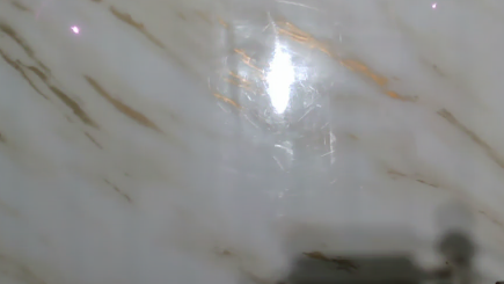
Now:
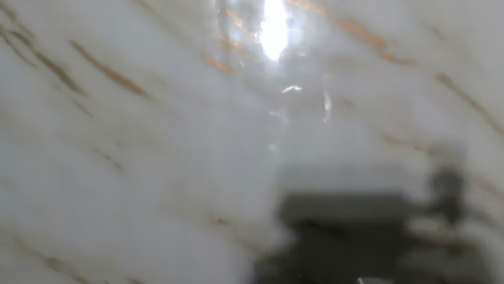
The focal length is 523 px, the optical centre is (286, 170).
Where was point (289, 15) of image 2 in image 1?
[295, 53]
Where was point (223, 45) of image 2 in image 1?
[231, 81]
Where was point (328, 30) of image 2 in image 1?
[333, 67]
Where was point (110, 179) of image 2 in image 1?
[118, 209]
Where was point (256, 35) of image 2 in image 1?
[264, 71]
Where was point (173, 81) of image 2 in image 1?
[182, 115]
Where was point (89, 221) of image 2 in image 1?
[95, 252]
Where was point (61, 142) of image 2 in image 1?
[72, 172]
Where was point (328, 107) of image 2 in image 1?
[333, 140]
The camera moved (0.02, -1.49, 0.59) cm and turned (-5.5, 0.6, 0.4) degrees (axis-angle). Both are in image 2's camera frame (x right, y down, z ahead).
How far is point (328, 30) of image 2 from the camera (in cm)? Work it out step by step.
Match in image 1: (333, 67)
Lens distortion: small
With the camera's turn undone = (333, 67) rotated by (5.5, -0.6, -0.4) degrees = (328, 13)
Shift in y = 13 - 30 = -17 px
Pixels from centre = 13 - 170 = -157 px
Depth = (focal length * move down - pixels from centre * move ahead) / shift = (523 * (-1.49) - (-157) * 0.59) / (-17) = (-779.27 - (-92.63)) / (-17) = -686.64 / (-17) = 40.4 cm
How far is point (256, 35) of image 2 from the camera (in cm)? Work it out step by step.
Match in image 1: (264, 71)
Lens distortion: small
With the camera's turn undone = (264, 71) rotated by (5.5, -0.6, -0.4) degrees = (257, 18)
Shift in y = 18 - 35 = -17 px
Pixels from centre = 18 - 170 = -152 px
Depth = (focal length * move down - pixels from centre * move ahead) / shift = (523 * (-1.49) - (-152) * 0.59) / (-17) = (-779.27 - (-89.68)) / (-17) = -689.59 / (-17) = 40.6 cm
